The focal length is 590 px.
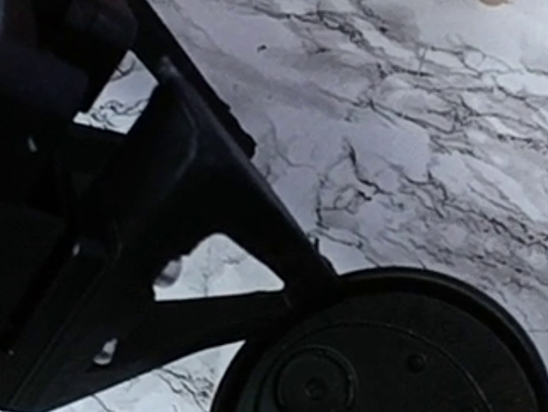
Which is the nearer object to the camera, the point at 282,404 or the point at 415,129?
the point at 282,404

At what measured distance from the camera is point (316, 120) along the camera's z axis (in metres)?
0.291

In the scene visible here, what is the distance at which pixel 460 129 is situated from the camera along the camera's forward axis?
0.283 m

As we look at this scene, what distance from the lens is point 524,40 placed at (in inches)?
11.75

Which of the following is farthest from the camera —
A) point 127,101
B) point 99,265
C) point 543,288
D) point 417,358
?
point 127,101

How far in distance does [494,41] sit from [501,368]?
0.228 meters

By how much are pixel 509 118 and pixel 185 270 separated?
178 mm

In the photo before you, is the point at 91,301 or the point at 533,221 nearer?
the point at 91,301

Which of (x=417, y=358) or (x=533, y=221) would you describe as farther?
(x=533, y=221)

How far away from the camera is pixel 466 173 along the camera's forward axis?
0.274 metres

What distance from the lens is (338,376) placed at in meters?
0.130

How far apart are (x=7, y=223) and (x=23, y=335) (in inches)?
0.87

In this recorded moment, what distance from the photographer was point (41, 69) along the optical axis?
0.066 m

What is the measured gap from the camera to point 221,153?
0.083m

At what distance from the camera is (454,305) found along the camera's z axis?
13.4 centimetres

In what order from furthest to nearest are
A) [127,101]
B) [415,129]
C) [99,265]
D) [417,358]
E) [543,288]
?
1. [127,101]
2. [415,129]
3. [543,288]
4. [417,358]
5. [99,265]

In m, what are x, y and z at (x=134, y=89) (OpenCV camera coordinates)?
(-0.075, -0.063, 0.309)

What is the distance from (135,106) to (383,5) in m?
0.147

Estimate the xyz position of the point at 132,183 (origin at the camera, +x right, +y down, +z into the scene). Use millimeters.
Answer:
(-21, -3, 86)

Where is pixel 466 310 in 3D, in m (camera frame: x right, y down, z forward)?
(0.046, 0.024, 0.135)

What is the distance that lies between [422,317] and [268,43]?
0.709ft

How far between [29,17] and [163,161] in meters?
0.028

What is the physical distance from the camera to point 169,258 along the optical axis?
3.63 inches
